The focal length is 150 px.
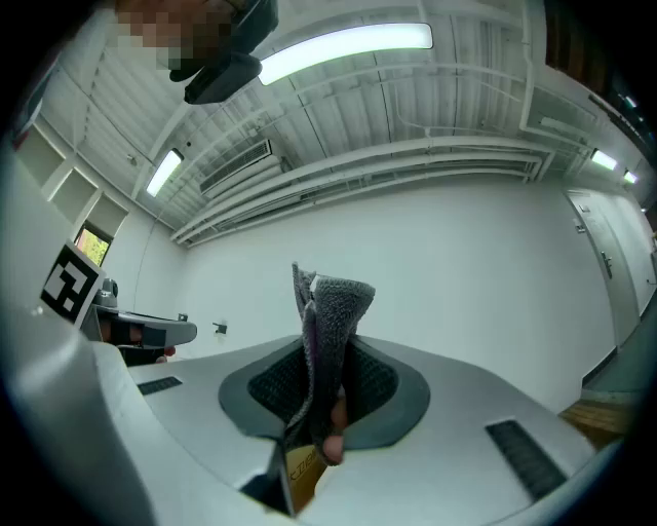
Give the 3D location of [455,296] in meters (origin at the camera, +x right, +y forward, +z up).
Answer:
(0.911, 0.921, -0.263)

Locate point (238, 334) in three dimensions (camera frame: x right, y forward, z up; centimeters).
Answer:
(-95.7, 141.7, -79.1)

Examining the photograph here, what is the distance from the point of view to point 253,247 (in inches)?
77.71

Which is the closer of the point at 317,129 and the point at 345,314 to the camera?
the point at 345,314

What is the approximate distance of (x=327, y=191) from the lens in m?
1.742

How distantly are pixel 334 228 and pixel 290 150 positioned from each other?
1029 millimetres

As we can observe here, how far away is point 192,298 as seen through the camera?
80.66 inches

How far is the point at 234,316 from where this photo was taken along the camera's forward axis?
1.543 meters

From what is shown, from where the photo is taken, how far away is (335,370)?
0.277 feet

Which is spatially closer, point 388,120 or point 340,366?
point 340,366

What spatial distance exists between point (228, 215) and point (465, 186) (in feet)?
9.840

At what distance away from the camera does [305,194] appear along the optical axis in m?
1.846

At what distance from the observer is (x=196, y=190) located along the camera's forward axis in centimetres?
190.6

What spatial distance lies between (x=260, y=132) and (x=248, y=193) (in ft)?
2.298

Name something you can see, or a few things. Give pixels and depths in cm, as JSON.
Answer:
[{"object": "grey cloth", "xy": [331, 308], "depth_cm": 8.5}]

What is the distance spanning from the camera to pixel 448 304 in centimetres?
91.9

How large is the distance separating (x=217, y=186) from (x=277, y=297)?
63.12 inches

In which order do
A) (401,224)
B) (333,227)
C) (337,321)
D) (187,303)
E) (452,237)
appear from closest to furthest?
(337,321) < (452,237) < (401,224) < (333,227) < (187,303)
